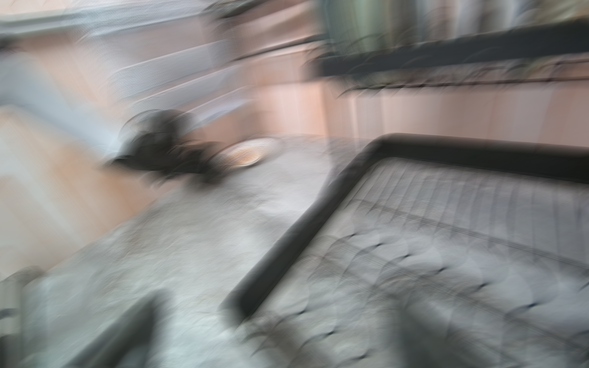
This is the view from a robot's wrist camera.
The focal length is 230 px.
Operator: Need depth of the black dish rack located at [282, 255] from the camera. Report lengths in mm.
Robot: 288 mm
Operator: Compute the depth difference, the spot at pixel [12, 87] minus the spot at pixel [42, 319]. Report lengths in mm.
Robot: -95 mm
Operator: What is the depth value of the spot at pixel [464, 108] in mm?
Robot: 485 mm
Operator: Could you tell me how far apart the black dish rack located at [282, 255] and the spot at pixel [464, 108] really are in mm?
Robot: 463 mm
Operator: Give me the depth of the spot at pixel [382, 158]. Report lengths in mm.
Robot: 485 mm
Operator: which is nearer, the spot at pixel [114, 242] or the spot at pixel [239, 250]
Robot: The spot at pixel [239, 250]
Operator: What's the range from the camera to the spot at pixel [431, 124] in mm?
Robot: 533 mm
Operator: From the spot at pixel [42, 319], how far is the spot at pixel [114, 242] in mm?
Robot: 165 mm
